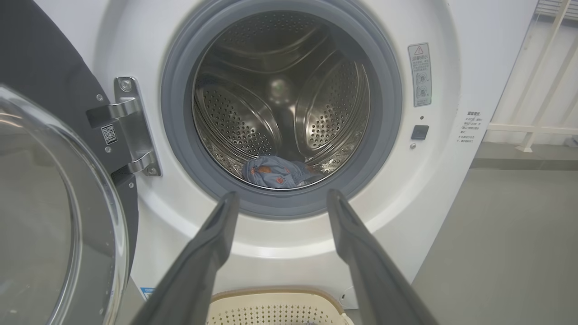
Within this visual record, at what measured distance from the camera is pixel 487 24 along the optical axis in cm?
24.8

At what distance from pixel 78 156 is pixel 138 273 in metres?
0.36

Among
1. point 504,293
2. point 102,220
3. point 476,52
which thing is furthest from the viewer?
point 504,293

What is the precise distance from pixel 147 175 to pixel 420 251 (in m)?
0.50

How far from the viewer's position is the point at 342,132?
0.67m

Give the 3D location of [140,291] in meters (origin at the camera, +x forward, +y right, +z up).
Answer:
(0.431, -0.291, -0.268)

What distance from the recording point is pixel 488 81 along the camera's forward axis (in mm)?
280

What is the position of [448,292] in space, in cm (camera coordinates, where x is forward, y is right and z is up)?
(57.1, 43.1, -36.0)

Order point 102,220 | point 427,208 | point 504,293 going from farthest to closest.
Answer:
1. point 504,293
2. point 427,208
3. point 102,220

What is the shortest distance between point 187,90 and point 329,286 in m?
0.45

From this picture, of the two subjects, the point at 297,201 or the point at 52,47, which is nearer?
the point at 52,47

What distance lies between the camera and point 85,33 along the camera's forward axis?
8.98 inches

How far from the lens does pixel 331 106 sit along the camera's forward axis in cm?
63.4

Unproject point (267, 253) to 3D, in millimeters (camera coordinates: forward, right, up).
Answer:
(410, -36, -177)

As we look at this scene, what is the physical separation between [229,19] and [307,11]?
0.288ft

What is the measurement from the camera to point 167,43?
0.26 meters

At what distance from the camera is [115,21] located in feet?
0.78

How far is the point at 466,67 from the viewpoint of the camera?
10.62 inches

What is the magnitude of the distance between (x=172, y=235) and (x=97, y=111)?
225 millimetres

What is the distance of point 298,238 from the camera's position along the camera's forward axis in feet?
1.35

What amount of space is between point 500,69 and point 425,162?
0.504 feet

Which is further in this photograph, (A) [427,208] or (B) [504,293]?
(B) [504,293]

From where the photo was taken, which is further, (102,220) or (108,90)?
(108,90)
